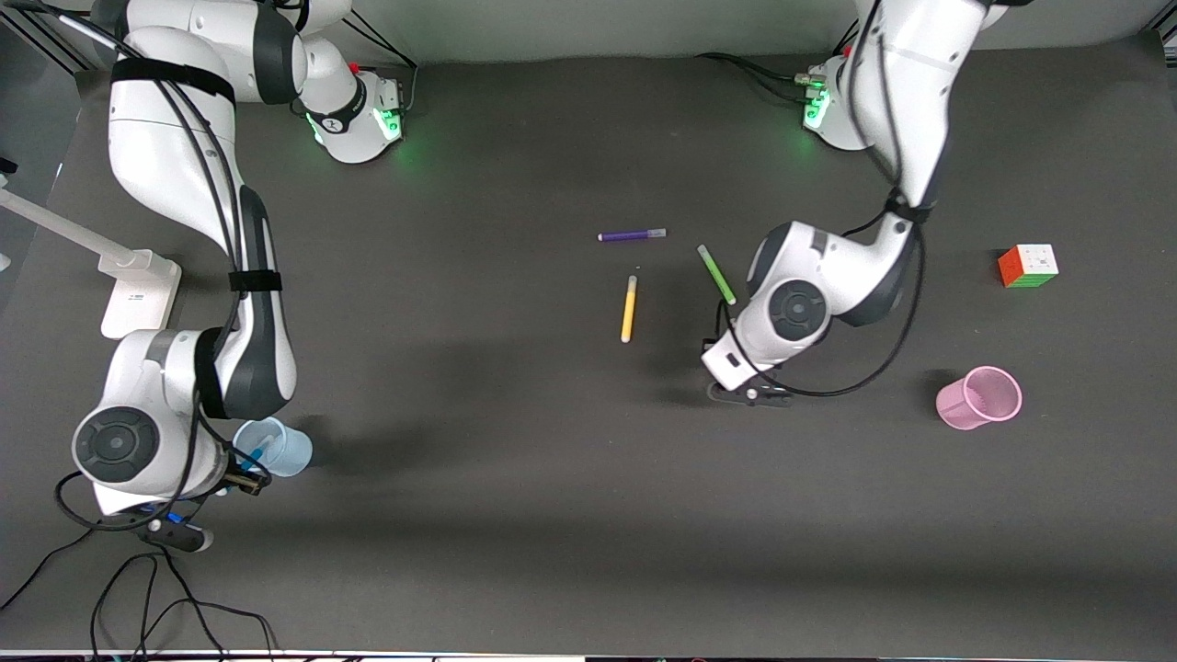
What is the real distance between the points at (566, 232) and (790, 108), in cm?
54.7
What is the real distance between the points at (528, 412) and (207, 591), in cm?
59.6
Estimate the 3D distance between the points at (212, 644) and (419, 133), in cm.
101.0
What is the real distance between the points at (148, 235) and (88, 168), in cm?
24.8
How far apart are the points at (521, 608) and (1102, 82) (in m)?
1.565
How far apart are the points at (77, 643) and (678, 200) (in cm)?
128.1
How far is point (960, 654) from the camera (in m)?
0.907
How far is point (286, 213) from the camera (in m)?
1.231
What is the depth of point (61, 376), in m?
1.136
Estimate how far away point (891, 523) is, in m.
0.972
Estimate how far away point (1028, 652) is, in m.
0.900
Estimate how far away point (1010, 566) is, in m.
0.942
